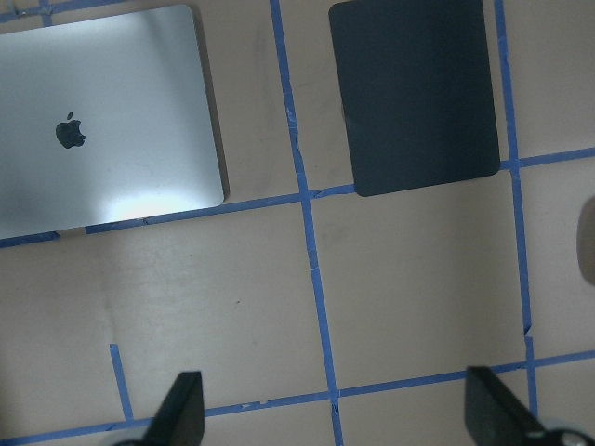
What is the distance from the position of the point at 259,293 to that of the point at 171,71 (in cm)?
26.2

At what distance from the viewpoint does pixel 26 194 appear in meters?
0.475

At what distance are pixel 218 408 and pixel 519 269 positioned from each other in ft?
1.273

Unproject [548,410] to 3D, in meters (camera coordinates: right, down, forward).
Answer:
(0.302, 0.228, 0.523)

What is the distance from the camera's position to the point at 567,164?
484 mm

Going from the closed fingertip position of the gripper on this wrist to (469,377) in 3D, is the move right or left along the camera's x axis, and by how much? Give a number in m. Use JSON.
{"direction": "right", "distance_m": 0.044}

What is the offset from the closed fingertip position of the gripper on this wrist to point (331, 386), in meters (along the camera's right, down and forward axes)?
(0.026, 0.136, 0.354)

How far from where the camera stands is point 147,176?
474 millimetres

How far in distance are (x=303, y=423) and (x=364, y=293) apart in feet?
0.577

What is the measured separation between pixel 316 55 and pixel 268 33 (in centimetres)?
5.6

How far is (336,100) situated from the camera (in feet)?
1.544

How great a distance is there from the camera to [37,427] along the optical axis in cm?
51.7

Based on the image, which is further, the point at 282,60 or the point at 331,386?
the point at 331,386

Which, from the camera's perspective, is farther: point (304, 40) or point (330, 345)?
point (330, 345)

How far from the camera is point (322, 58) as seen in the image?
465 millimetres

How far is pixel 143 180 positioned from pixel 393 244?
0.945ft

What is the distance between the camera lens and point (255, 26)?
46.0 cm

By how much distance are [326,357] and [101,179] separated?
1.066ft

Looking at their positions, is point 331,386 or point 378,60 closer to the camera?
point 378,60

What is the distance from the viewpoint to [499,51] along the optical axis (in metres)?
0.466

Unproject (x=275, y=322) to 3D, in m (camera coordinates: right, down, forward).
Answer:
(-0.028, 0.116, 0.503)

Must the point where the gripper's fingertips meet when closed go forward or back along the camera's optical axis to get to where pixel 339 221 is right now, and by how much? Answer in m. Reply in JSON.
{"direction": "forward", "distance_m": 0.329}

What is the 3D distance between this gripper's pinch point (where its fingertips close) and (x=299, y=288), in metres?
0.339

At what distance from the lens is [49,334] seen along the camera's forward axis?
0.502 metres

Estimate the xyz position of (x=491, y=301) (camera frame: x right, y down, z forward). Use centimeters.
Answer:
(22.4, 9.2, 50.4)
